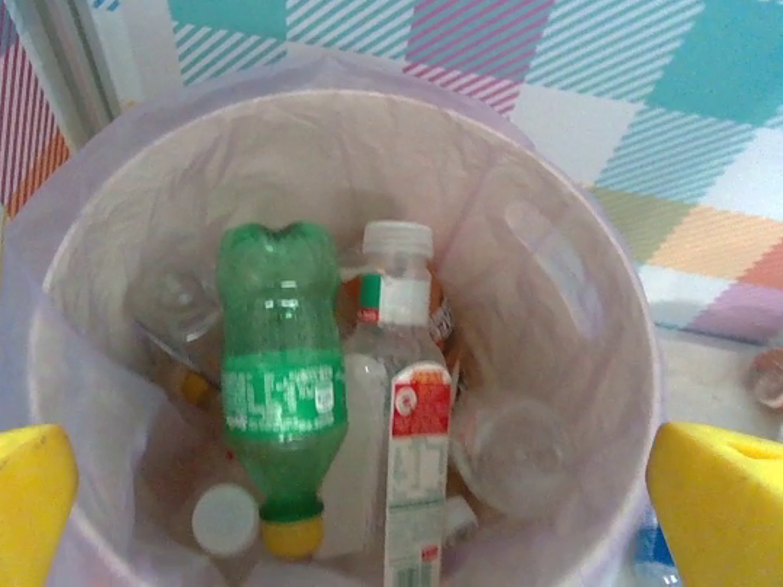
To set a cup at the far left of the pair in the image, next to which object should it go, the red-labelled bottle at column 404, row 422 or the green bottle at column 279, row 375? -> The green bottle.
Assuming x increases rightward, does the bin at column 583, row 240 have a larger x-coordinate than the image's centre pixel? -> Yes.
